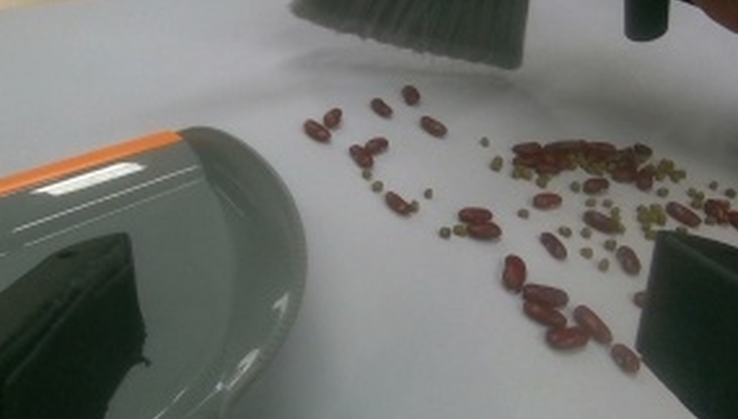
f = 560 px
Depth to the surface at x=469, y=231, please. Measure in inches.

around 9.5 in

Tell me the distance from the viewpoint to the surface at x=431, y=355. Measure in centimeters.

around 19.0 cm

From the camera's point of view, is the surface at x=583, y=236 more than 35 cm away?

no

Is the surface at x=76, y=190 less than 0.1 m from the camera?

no

